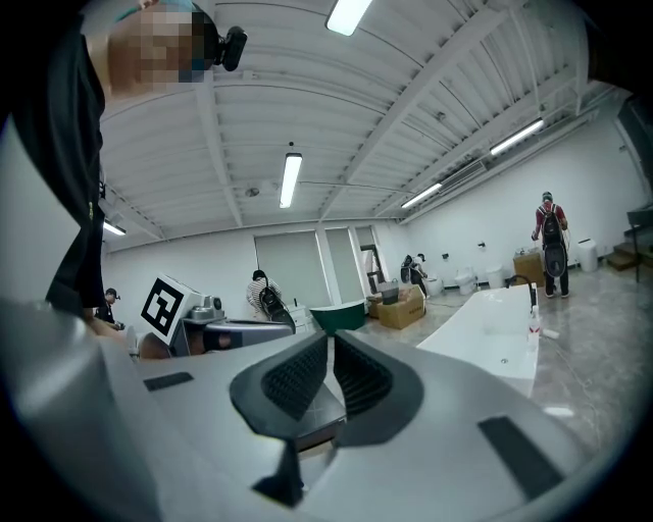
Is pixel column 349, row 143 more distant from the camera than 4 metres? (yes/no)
No.
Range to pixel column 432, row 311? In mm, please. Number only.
2811
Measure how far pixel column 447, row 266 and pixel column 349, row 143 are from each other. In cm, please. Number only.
422
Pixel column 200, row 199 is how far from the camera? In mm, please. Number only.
2054
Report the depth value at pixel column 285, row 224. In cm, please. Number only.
370
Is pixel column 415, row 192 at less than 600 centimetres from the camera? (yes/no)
Yes.
